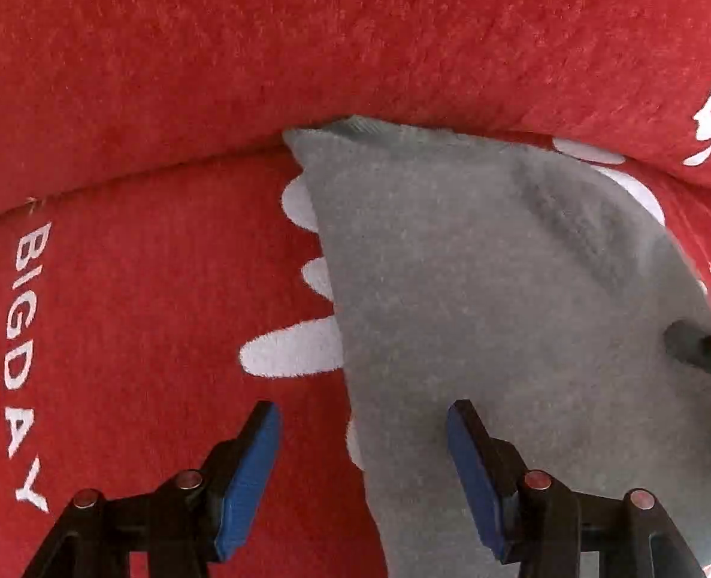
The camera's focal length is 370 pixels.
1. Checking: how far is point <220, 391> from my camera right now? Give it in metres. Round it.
That's 0.17 metres.
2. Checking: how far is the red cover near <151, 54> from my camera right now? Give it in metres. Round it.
That's 0.13 metres.
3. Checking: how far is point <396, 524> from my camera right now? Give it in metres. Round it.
That's 0.13 metres.
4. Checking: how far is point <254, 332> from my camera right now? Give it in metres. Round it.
That's 0.18 metres.
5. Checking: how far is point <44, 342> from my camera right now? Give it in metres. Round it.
That's 0.16 metres.
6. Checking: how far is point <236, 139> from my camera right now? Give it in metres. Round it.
That's 0.20 metres.
